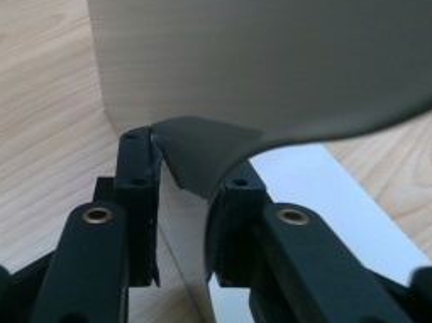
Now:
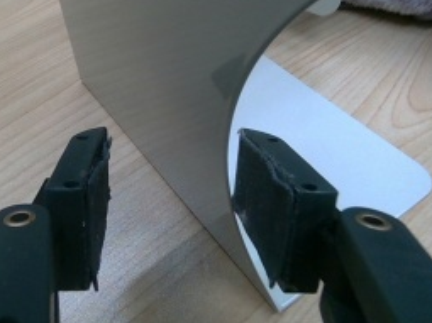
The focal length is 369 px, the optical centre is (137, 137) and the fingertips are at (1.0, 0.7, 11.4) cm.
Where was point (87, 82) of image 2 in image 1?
[109, 110]
